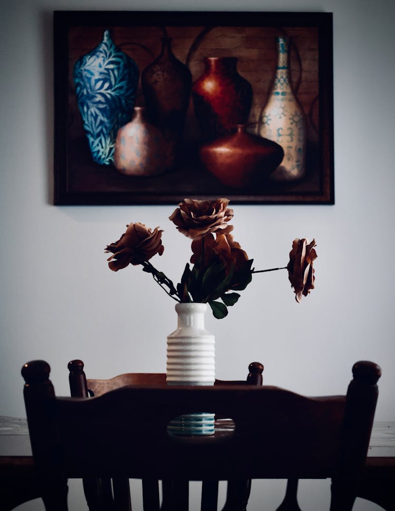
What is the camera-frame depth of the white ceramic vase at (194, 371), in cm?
105.3
